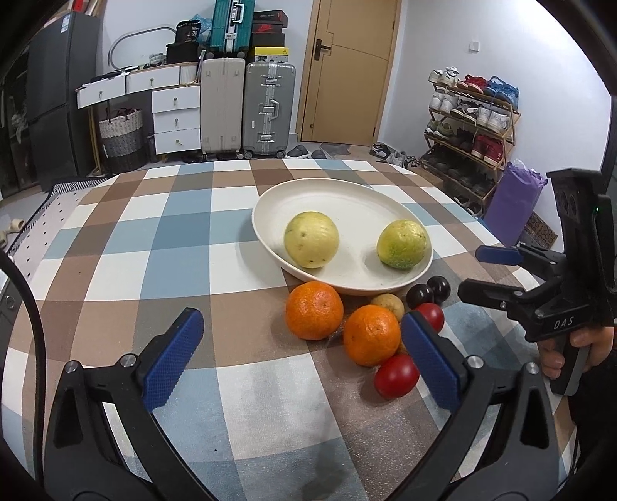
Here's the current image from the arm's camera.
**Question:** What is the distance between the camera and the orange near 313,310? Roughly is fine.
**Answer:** 14 centimeters

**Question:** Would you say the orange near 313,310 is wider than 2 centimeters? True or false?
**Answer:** true

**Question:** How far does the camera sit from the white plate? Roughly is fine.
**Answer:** 31 centimeters

